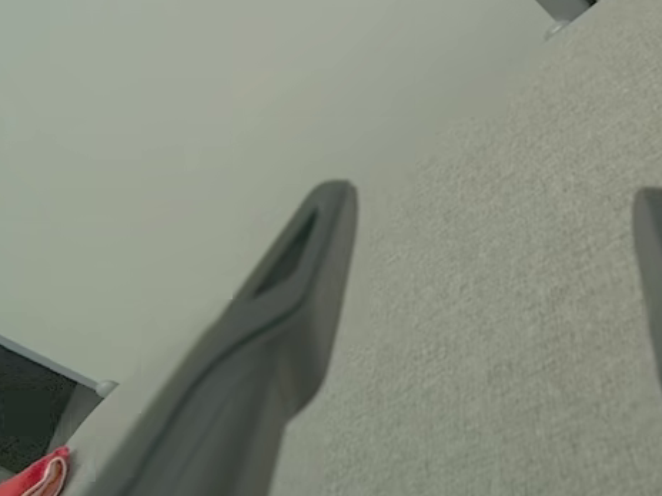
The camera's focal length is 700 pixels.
[request] Camera-to-point (230, 379) range? No need to be exact.
[reply] 8 cm from the camera.
[request] Could you estimate how far point (63, 156) is from the camera? No need to be exact.
[reply] Maybe 94 cm.
[request] distance from camera to point (187, 126)? No need to be exact.
[reply] It's about 86 cm away.
